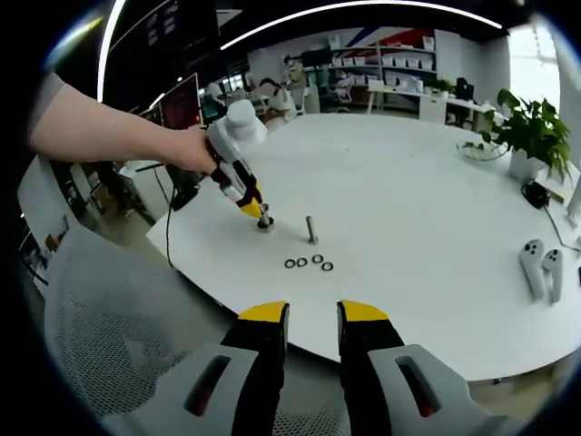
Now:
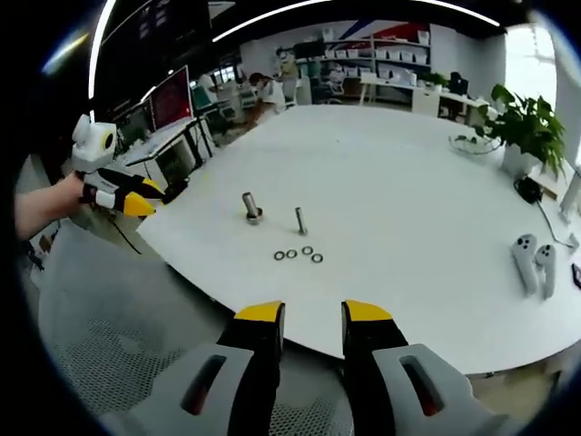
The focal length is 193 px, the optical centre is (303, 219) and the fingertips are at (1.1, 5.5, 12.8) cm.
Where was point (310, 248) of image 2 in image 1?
[320, 256]
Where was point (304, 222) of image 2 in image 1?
[315, 231]
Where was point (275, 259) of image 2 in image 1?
[285, 267]
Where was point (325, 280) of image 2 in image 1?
[335, 288]
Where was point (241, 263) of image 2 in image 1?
[251, 271]
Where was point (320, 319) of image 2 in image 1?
[325, 323]
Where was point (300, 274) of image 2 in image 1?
[311, 282]
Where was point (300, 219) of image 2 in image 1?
[311, 228]
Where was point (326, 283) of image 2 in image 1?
[335, 291]
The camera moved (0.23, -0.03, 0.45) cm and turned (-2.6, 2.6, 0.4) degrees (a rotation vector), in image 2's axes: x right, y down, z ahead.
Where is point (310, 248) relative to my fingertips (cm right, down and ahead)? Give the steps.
Same point in image 1: (320, 256)
Lens distortion: small
Corrected for the turn = (320, 256) rotated by (2.6, -2.6, -0.4) degrees = (311, 247)
Shift in x = 311 - 310 = 1 px, too small to triangulate
Estimated depth ≈ 32.5 cm
Right of the camera = (x - centre x) · depth / focal length = (310 - 303) · 32.5 / 193 = 1.2 cm
Down from the camera = (y - centre y) · depth / focal length = (248 - 219) · 32.5 / 193 = 4.9 cm
Offset = (right, down, depth) - fingertips = (1.2, 4.9, 32.5) - (1.1, 5.5, 12.8) = (0.1, -0.6, 19.7) cm
Between the fingers? no
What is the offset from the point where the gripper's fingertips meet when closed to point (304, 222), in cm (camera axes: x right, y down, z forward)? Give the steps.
Same point in image 1: (315, 231)
Lens distortion: small
Corrected for the turn = (315, 231) rotated by (2.6, -2.6, -0.4) degrees = (306, 222)
Shift in x = 306 - 304 = 2 px, too small to triangulate
Estimated depth ≈ 33.7 cm
Right of the camera = (x - centre x) · depth / focal length = (304 - 303) · 33.7 / 193 = 0.2 cm
Down from the camera = (y - centre y) · depth / focal length = (222 - 219) · 33.7 / 193 = 0.5 cm
Offset = (right, down, depth) - fingertips = (0.2, 0.5, 33.7) - (1.1, 5.5, 12.8) = (-0.9, -5.0, 20.9) cm
Between the fingers? no
